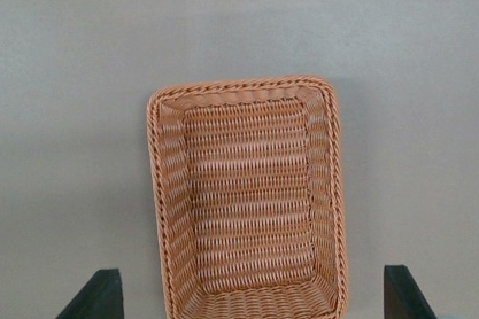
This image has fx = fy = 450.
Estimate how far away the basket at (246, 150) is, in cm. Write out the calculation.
Actual size ≈ 24.2 cm
Edge pixels: (157, 214), (341, 199)
Size in pixels = √((341 - 157)² + (214 - 199)²) = 185 px
Depth = focal length · actual size / size in pixels = 450 · 24.2 / 185 = 58.9 cm
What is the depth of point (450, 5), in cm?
62.3
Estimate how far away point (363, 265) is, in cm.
65.3
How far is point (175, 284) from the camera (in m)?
0.600
